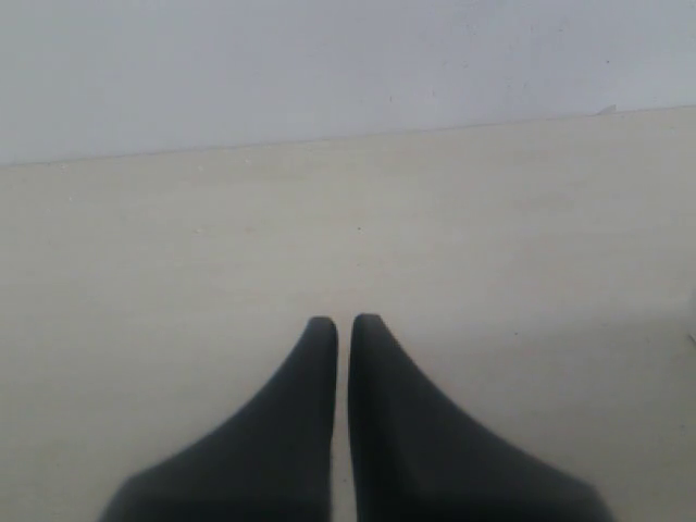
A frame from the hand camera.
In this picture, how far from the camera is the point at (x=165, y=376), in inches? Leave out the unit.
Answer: 14.6
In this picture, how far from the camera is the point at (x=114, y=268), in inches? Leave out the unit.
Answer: 19.1
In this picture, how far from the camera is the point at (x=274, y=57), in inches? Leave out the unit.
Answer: 24.9
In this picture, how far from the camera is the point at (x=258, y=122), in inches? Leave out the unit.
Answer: 26.9
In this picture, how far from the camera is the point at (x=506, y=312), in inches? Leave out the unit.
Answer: 15.6
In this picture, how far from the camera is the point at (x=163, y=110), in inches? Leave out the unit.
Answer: 26.1
